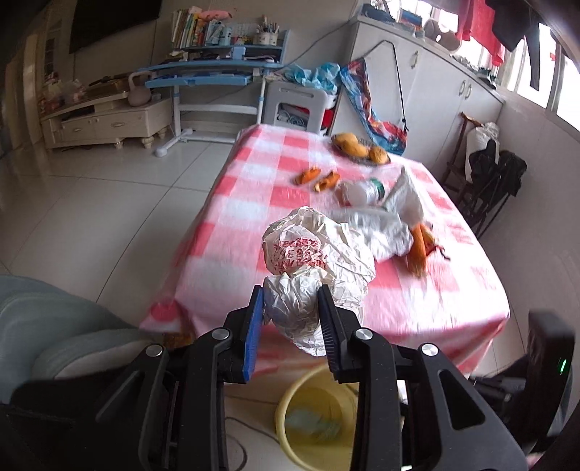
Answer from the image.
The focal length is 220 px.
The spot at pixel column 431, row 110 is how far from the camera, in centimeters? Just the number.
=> 102.1
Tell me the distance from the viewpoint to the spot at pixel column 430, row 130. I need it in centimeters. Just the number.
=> 111.5
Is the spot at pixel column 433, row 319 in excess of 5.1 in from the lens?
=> yes
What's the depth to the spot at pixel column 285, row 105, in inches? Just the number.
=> 44.8
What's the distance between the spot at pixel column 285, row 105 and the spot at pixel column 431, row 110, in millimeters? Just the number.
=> 921
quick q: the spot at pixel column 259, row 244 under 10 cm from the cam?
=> no
